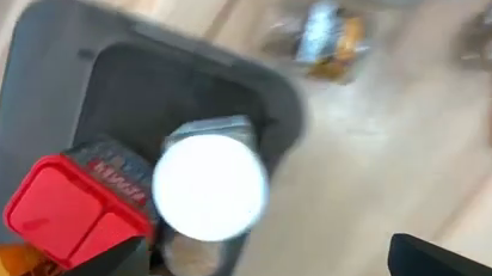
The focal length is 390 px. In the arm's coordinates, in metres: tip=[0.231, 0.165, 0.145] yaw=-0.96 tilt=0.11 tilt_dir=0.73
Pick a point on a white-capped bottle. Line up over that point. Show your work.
White-capped bottle: pixel (210, 185)
Where the gripper would land: (262, 201)
Error right in the image ≈ -0.020 m
Error up in the image ≈ 0.007 m
Image right, in the arm's axes = (cos(yaw), sin(yaw)) = (cos(-0.96), sin(-0.96)) = (0.574, -0.819)
Image up, in the arm's axes = (-sin(yaw), cos(yaw)) = (0.819, 0.574)
Move = error right · image right + error up · image up = -0.020 · (0.574, -0.819) + 0.007 · (0.819, 0.574) = (-0.006, 0.020) m
Goal = tip + move = (0.231, 0.165) + (-0.006, 0.020) = (0.225, 0.185) m
Length of the move = √((-0.006)² + 0.020²) = 0.021 m
Lined up to begin with (within 0.02 m)? 0.021 ≥ 0.02, so no
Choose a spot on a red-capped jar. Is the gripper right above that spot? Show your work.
Red-capped jar: pixel (73, 210)
Where the gripper would land: (262, 201)
Error right in the image ≈ -0.088 m
Error up in the image ≈ -0.011 m
Image right, in the arm's axes = (cos(yaw), sin(yaw)) = (cos(-0.96), sin(-0.96)) = (0.574, -0.819)
Image up, in the arm's axes = (-sin(yaw), cos(yaw)) = (0.819, 0.574)
Move = error right · image right + error up · image up = -0.088 · (0.574, -0.819) + (-0.011) · (0.819, 0.574) = (-0.060, 0.066) m
Goal = tip + move = (0.231, 0.165) + (-0.060, 0.066) = (0.171, 0.231) m
Length of the move = √((-0.060)² + 0.066²) = 0.089 m
Lined up (within 0.02 m)? 0.089 ≥ 0.02, so no
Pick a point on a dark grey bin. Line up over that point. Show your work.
Dark grey bin: pixel (78, 60)
Where the gripper would land: (262, 201)
Error right in the image ≈ -0.114 m
Error up in the image ≈ 0.063 m
Image right, in the arm's axes = (cos(yaw), sin(yaw)) = (cos(-0.96), sin(-0.96)) = (0.574, -0.819)
Image up, in the arm's axes = (-sin(yaw), cos(yaw)) = (0.819, 0.574)
Move = error right · image right + error up · image up = -0.114 · (0.574, -0.819) + 0.063 · (0.819, 0.574) = (-0.014, 0.130) m
Goal = tip + move = (0.231, 0.165) + (-0.014, 0.130) = (0.217, 0.295) m
Length of the move = √((-0.014)² + 0.130²) = 0.131 m
Lined up to begin with (within 0.02 m)? 0.131 ≥ 0.02, so no
